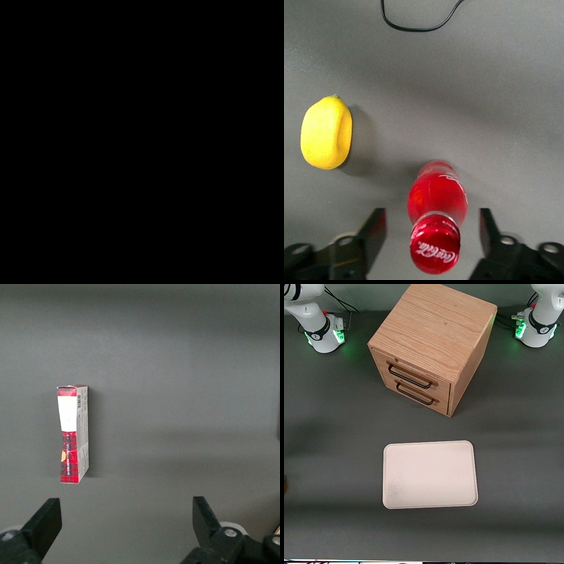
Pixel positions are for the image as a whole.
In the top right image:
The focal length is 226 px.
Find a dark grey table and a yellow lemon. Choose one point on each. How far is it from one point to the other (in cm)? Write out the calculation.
Dark grey table: pixel (533, 116), depth: about 29.4 cm
Yellow lemon: pixel (325, 132), depth: about 23.5 cm
Gap across the image: about 24.3 cm
Depth gap = 29.4 - 23.5 = 5.9 cm
Distance = sqrt(gap across the image^2 + depth gap^2) = sqrt(24.3^2 + 5.9^2) = 25.0 cm
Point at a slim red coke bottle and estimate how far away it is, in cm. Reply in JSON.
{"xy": [436, 219], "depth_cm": 11.6}
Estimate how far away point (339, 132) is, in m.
0.244
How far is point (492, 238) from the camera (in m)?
0.108
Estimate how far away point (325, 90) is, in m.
0.281
